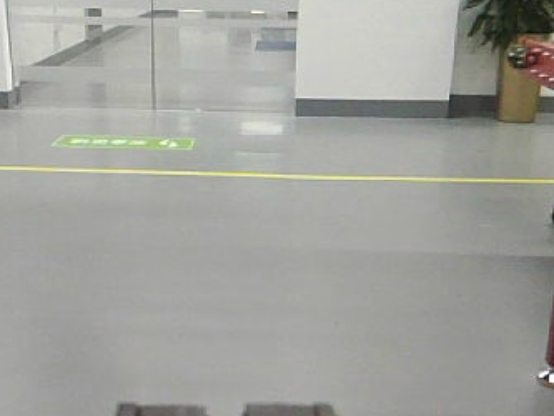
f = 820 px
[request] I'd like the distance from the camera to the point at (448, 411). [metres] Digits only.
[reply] 1.919
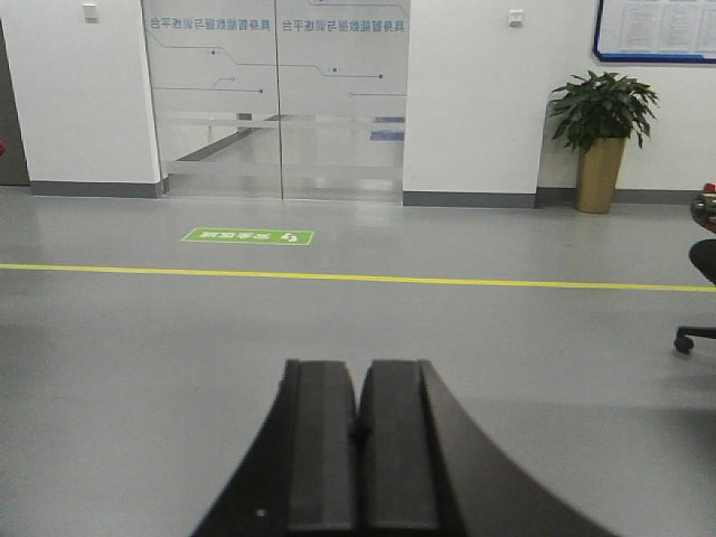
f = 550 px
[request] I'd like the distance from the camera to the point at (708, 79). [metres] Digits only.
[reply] 3.880
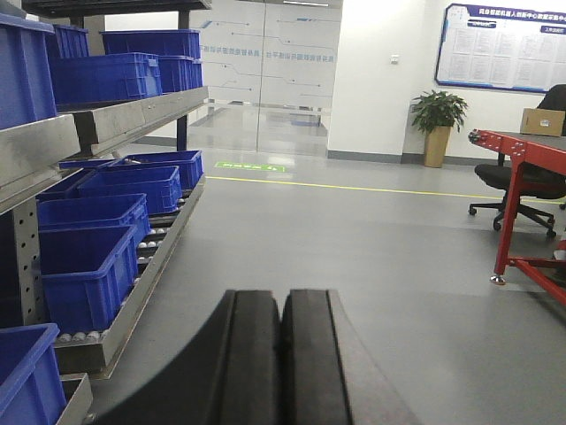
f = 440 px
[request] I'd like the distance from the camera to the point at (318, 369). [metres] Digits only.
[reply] 0.085
